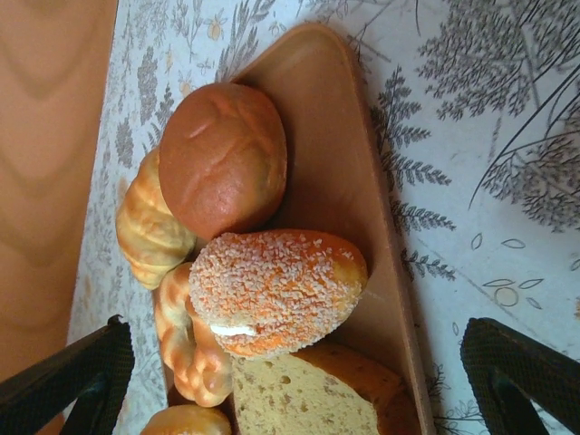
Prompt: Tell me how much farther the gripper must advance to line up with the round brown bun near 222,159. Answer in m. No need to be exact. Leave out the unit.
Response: 0.10

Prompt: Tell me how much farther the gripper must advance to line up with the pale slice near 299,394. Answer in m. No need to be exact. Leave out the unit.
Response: 0.04

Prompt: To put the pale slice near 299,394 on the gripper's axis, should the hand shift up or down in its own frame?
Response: down

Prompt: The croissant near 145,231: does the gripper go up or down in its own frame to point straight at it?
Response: down

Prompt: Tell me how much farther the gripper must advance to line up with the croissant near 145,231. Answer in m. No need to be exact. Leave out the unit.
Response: 0.15

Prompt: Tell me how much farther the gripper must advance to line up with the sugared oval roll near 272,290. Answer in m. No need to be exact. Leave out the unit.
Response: 0.05

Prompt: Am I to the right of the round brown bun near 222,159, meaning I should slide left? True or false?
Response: true

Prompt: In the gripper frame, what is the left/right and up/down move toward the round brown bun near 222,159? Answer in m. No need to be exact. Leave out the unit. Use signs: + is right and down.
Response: [-0.04, -0.02]

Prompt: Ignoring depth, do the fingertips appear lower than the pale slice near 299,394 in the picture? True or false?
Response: false

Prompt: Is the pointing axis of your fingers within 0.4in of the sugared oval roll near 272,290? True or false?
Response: false

